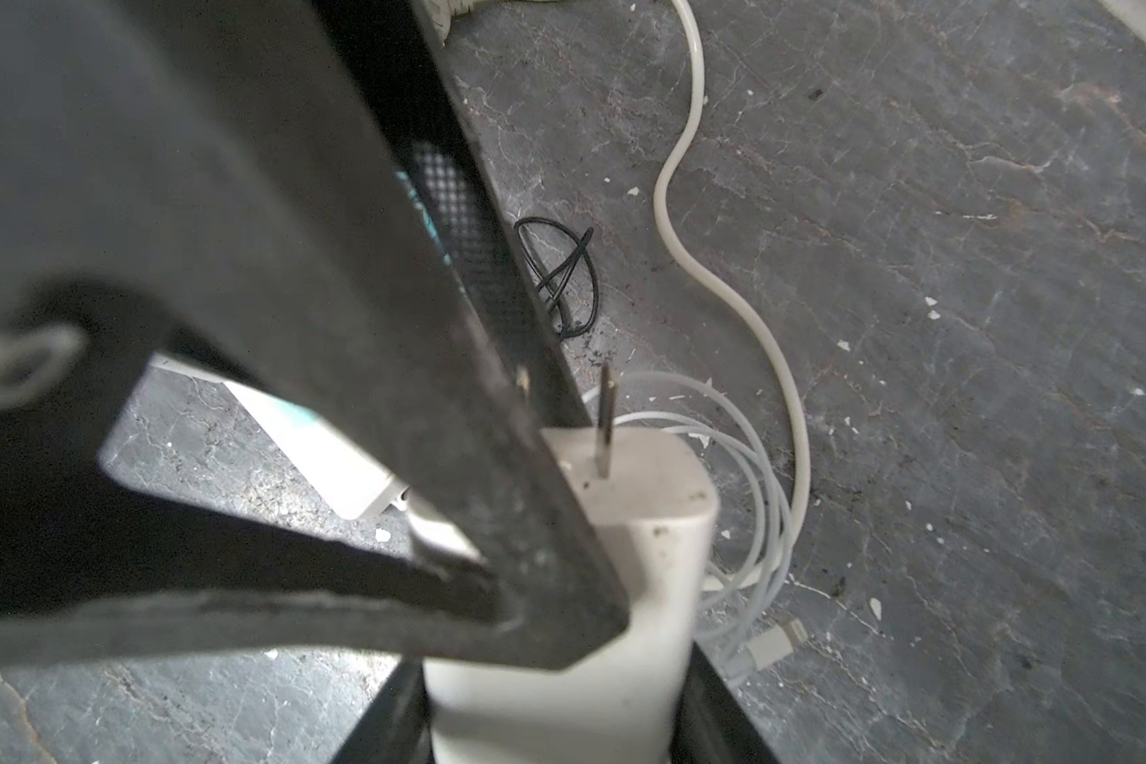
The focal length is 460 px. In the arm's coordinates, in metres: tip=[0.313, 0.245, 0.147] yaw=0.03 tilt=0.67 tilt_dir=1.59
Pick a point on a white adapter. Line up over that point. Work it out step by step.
White adapter: pixel (530, 731)
Spot straight below the gripper: (553, 657)
Error right in the picture ≈ -0.004 m
Error up in the picture ≈ -0.005 m
Picture right, in the arm's axes = (cos(yaw), sin(yaw)) = (cos(0.03), sin(0.03)) = (1.000, 0.030)
Picture up, in the arm's axes = (-sin(yaw), cos(yaw)) = (-0.030, 1.000)
Move = error right × picture right + error up × picture up = -0.004 × (1.000, 0.030) + (-0.005) × (-0.030, 1.000) = (-0.004, -0.005) m
Target = tip + move = (0.313, 0.245) + (-0.004, -0.005) = (0.309, 0.240) m
Length of the move = √((-0.004)² + (-0.005)²) = 0.006 m
Lined up already (within 0.02 m)? 0.006 < 0.02, so yes
